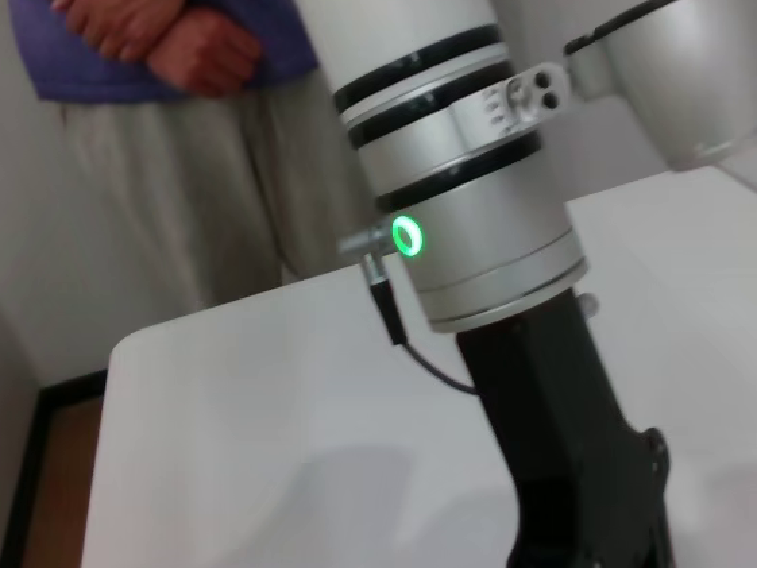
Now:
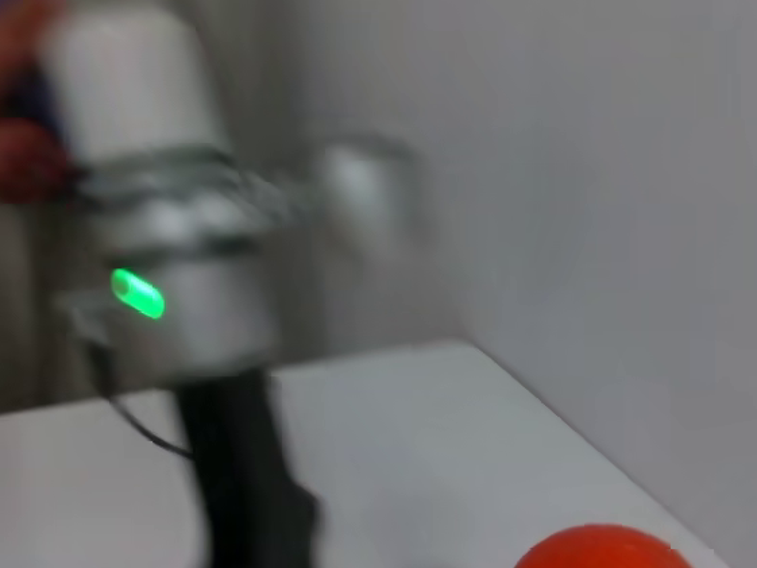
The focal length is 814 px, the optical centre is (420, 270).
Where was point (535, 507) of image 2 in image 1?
out of view
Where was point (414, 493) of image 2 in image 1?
[655, 331]
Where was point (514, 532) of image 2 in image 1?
out of view
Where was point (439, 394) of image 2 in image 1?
[667, 223]
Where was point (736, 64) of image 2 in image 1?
out of view
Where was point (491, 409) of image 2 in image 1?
[730, 232]
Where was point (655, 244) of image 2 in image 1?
out of view
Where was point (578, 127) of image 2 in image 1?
out of view
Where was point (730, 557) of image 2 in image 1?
out of view
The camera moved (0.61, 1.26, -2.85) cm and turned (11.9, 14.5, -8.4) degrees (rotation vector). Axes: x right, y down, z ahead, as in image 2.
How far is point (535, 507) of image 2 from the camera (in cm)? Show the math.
In image 1: out of view, so can't triangulate
Depth by eye ≈ 62.1 cm
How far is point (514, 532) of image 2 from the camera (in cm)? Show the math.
In image 1: out of view, so can't triangulate
Depth by eye ≈ 59.2 cm
